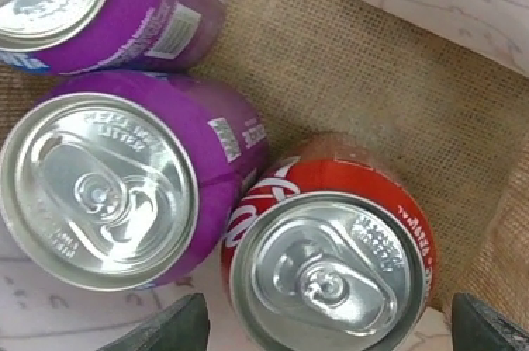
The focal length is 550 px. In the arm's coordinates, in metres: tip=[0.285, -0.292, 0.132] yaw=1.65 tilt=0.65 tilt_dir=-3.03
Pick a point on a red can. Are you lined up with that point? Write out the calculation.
Red can: pixel (331, 264)
Where the gripper would land if it went straight down: (326, 300)
Error right in the image ≈ 0.002 m
Error up in the image ≈ 0.010 m
Image right, in the arm's axes = (cos(yaw), sin(yaw)) = (cos(1.65), sin(1.65)) = (-0.079, 0.997)
Image up, in the arm's axes = (-sin(yaw), cos(yaw)) = (-0.997, -0.079)
Move = error right · image right + error up · image up = 0.002 · (-0.079, 0.997) + 0.010 · (-0.997, -0.079) = (-0.010, 0.001) m
Target = tip + move = (0.285, -0.292) + (-0.010, 0.001) = (0.275, -0.291) m
Distance to move = √((-0.010)² + 0.001²) = 0.010 m
Lined up (within 0.02 m)? 0.010 < 0.02, so yes
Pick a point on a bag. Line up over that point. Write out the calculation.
Bag: pixel (439, 106)
Where the gripper would land if it went straight down: (326, 300)
Error right in the image ≈ 0.048 m
Error up in the image ≈ 0.051 m
Image right, in the arm's axes = (cos(yaw), sin(yaw)) = (cos(1.65), sin(1.65)) = (-0.079, 0.997)
Image up, in the arm's axes = (-sin(yaw), cos(yaw)) = (-0.997, -0.079)
Move = error right · image right + error up · image up = 0.048 · (-0.079, 0.997) + 0.051 · (-0.997, -0.079) = (-0.055, 0.044) m
Target = tip + move = (0.285, -0.292) + (-0.055, 0.044) = (0.230, -0.248) m
Distance to move = √((-0.055)² + 0.044²) = 0.070 m
Lined up before the move (within 0.02 m)? 0.070 ≥ 0.02, so no
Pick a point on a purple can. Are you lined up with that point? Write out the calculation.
Purple can: pixel (123, 184)
Where the gripper would land if it went straight down: (326, 300)
Error right in the image ≈ -0.053 m
Error up in the image ≈ 0.032 m
Image right, in the arm's axes = (cos(yaw), sin(yaw)) = (cos(1.65), sin(1.65)) = (-0.079, 0.997)
Image up, in the arm's axes = (-sin(yaw), cos(yaw)) = (-0.997, -0.079)
Move = error right · image right + error up · image up = -0.053 · (-0.079, 0.997) + 0.032 · (-0.997, -0.079) = (-0.028, -0.055) m
Target = tip + move = (0.285, -0.292) + (-0.028, -0.055) = (0.257, -0.347) m
Distance to move = √((-0.028)² + (-0.055)²) = 0.062 m
Lined up (within 0.02 m)? 0.062 ≥ 0.02, so no
